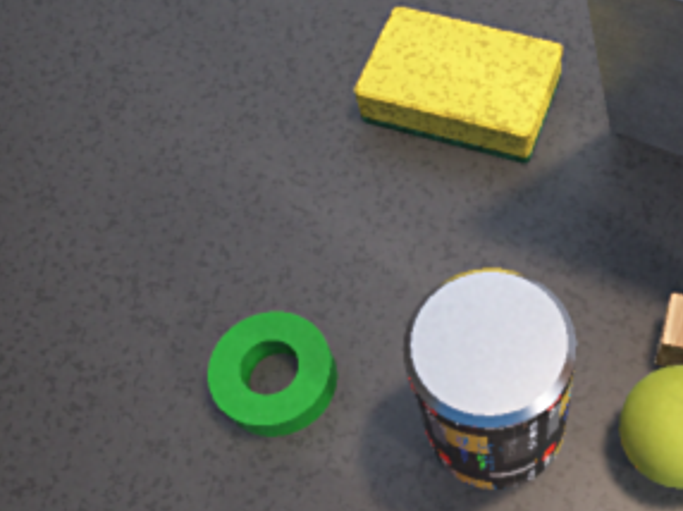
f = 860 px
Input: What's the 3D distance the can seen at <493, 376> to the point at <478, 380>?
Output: 0.6 centimeters
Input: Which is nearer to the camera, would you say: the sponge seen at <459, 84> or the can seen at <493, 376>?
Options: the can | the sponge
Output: the can
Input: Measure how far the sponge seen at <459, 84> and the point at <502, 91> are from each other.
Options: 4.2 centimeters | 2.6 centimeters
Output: 2.6 centimeters
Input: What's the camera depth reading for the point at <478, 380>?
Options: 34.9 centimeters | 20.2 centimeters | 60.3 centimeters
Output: 34.9 centimeters
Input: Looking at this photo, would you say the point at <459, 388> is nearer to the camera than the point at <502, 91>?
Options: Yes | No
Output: Yes
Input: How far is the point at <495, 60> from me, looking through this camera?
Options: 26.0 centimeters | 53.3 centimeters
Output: 53.3 centimeters
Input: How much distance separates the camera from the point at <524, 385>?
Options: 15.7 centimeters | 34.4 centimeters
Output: 34.4 centimeters
